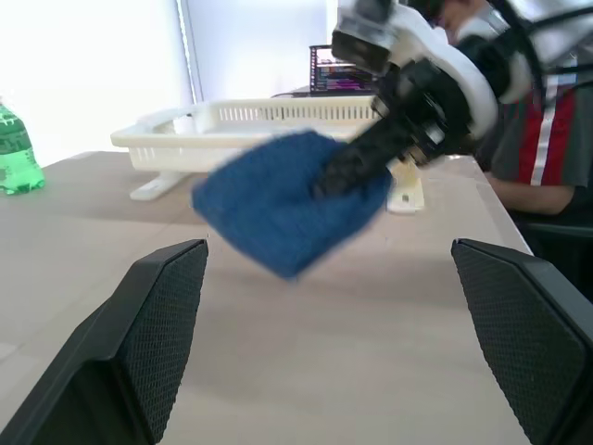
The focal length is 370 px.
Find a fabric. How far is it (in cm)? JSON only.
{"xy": [258, 203], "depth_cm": 19.6}
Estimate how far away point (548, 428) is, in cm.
6.4
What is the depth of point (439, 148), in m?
0.220
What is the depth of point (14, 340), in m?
0.265
